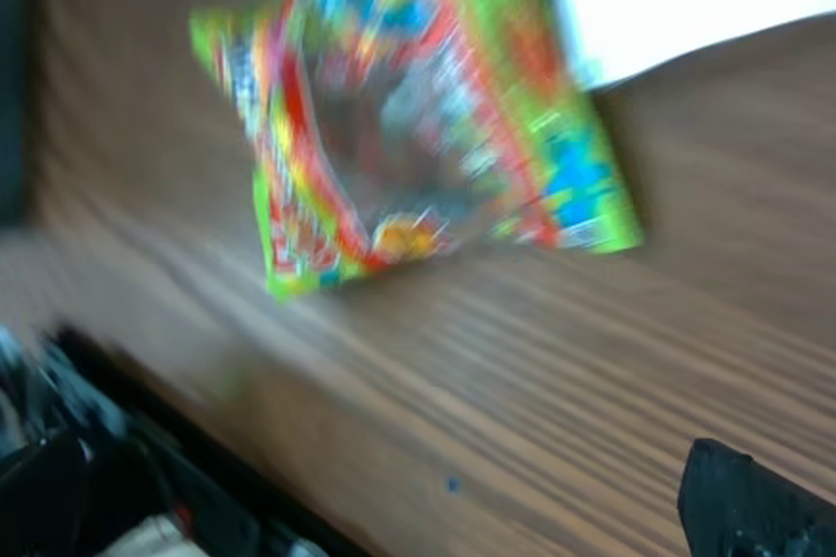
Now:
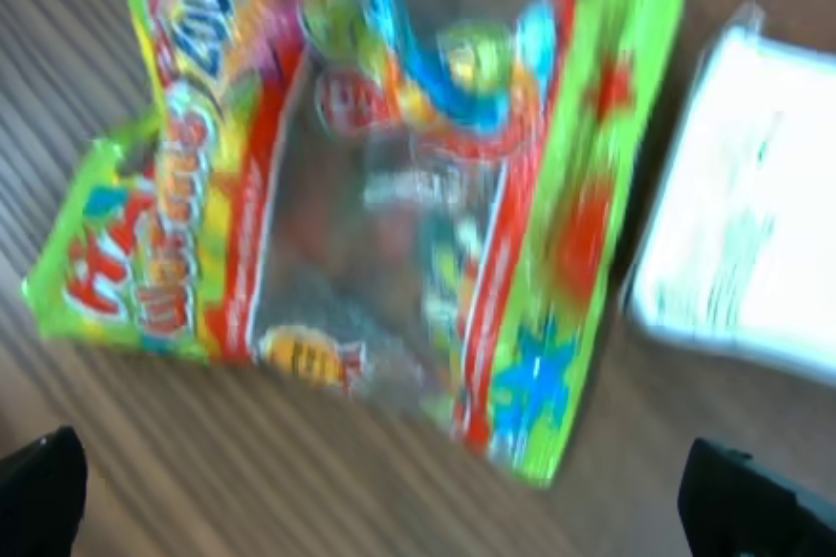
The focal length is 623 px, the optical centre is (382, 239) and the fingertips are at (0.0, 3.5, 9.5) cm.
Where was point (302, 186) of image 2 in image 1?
[351, 137]
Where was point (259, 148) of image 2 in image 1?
[298, 122]
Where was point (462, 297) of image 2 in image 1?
[486, 144]
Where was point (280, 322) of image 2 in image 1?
[378, 222]
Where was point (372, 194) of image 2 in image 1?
[390, 114]
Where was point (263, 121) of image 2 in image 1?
[292, 107]
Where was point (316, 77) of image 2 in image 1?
[313, 63]
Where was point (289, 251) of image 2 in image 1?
[370, 179]
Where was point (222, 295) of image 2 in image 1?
[338, 223]
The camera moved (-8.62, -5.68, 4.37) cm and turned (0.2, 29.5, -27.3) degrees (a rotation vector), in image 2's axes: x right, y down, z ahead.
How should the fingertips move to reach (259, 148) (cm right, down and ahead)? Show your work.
In image 1: (298, 122)
Lens distortion: small
With the camera's turn undone = (298, 122) rotated by (-0.2, -29.5, 27.3) degrees = (11, -16)
Shift in x = 11 − 259 = -248 px
Pixels from centre = 11 − 382 = -371 px
Depth = (focal length × move right − pixels from centre × move ahead) / shift = (623 × (-8.62) − (-371) × 4.37) / (-248) = (-5370.26 − (-1621.27)) / (-248) = -3748.99 / (-248) = 15.1 cm
Right of the camera = (x − centre x) × depth / focal length = (259 − 382) × 15.1 / 623 = -3.0 cm
Down from the camera = (y − centre y) × depth / focal length = (148 − 239) × 15.1 / 623 = -2.2 cm
Offset = (right, down, depth) − fingertips = (-3.0, -2.2, 15.1) − (0.0, 3.5, 9.5) = (-3.0, -5.7, 5.6) cm
Between the fingers? no
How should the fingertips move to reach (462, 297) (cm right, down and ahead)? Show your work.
In image 1: (486, 144)
Lens distortion: small
With the camera's turn undone = (486, 144) rotated by (-0.2, -29.5, 27.3) degrees = (202, 125)
Shift in x = 202 − 462 = -260 px
Pixels from centre = 202 − 382 = -180 px
Depth = (focal length × move right − pixels from centre × move ahead) / shift = (623 × (-8.62) − (-180) × 4.37) / (-260) = (-5370.26 − (-786.6)) / (-260) = -4583.66 / (-260) = 17.6 cm
Right of the camera = (x − centre x) × depth / focal length = (462 − 382) × 17.6 / 623 = 2.3 cm
Down from the camera = (y − centre y) × depth / focal length = (297 − 239) × 17.6 / 623 = 1.6 cm
Offset = (right, down, depth) − fingertips = (2.3, 1.6, 17.6) − (0.0, 3.5, 9.5) = (2.3, -1.9, 8.1) cm
Between the fingers? no
